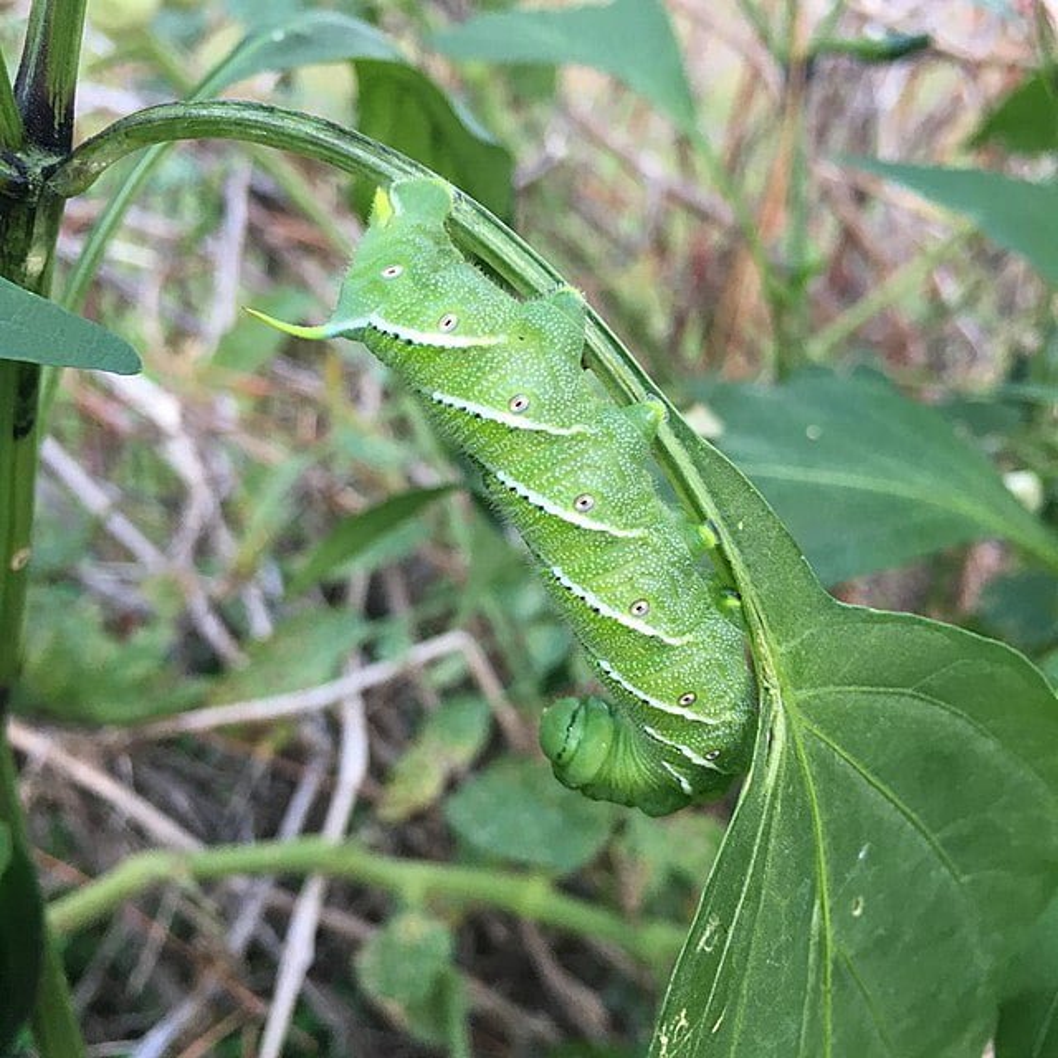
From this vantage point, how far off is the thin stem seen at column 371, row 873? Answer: 10.7 inches
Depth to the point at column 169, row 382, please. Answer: 14.0 inches
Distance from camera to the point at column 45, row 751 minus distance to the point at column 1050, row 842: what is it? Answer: 5.5 inches
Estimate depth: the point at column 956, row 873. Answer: 6.2 inches
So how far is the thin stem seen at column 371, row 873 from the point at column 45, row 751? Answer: 2.7 inches
